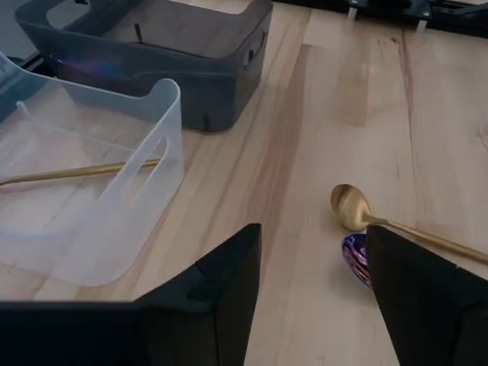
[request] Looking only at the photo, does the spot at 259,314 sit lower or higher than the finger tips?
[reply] lower
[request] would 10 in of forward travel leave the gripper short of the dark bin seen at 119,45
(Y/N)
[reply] N
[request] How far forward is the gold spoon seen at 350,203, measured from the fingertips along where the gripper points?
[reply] 5.5 in
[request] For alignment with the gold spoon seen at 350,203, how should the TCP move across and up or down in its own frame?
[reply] 1.4 in right / 1.8 in down
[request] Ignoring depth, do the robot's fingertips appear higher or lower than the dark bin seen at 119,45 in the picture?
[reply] lower
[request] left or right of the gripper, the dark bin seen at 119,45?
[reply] left
